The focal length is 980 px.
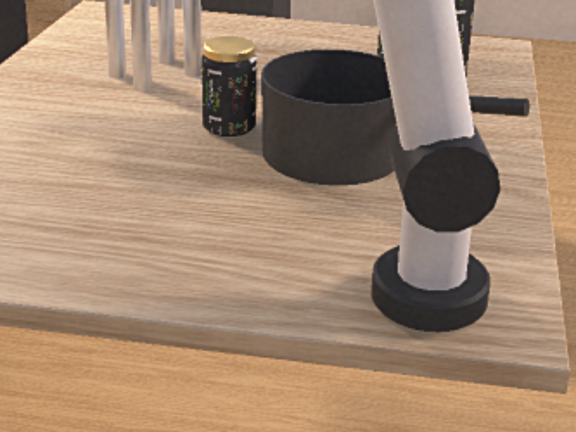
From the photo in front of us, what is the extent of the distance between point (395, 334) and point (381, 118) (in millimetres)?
339

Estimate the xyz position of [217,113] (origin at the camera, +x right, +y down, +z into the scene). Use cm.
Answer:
(-9.9, -14.3, 136.6)

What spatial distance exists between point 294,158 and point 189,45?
0.384 metres

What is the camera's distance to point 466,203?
0.936m

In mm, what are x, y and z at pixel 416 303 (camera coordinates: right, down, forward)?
(128, 87, 988)

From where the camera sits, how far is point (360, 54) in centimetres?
137.3

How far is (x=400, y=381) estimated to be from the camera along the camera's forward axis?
240.7 cm

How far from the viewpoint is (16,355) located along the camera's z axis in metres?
2.480

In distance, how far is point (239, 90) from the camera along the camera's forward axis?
1349 millimetres

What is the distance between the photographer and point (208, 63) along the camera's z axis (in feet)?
4.392

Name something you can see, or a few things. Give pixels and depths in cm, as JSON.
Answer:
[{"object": "jar", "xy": [229, 85], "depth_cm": 134.2}, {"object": "pot", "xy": [338, 130], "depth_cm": 122.7}]

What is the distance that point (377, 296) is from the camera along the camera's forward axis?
102.3 centimetres

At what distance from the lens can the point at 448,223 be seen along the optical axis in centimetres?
94.7
